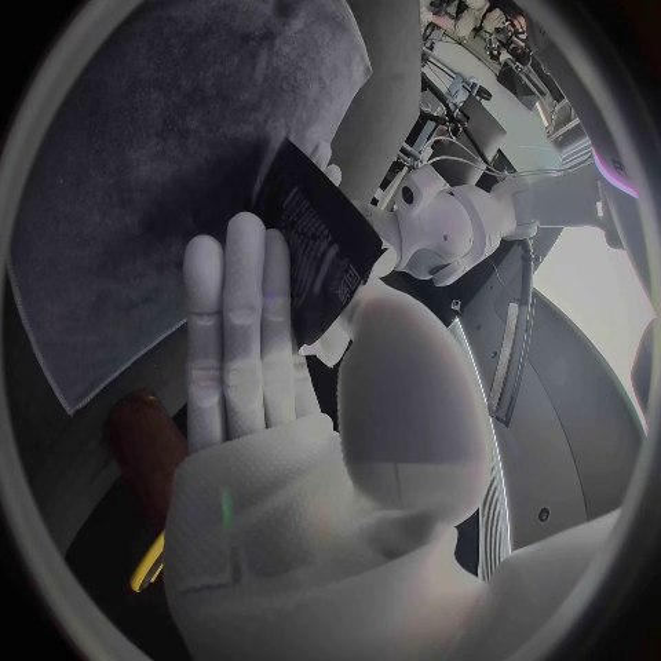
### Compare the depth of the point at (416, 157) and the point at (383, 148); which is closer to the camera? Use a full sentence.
Looking at the point at (416, 157) and the point at (383, 148), the camera sits closer to the point at (383, 148).

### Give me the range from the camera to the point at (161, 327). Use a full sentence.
Seen from the camera, the point at (161, 327) lies at a depth of 13.5cm.

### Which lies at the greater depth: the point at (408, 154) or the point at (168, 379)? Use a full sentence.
When the point at (408, 154) and the point at (168, 379) are compared by camera distance, the farther is the point at (408, 154).

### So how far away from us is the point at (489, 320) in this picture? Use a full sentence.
The estimated depth of the point at (489, 320) from the camera is 173.4cm.

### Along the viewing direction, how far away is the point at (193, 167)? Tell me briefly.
The scene depth at the point at (193, 167) is 9.0cm.

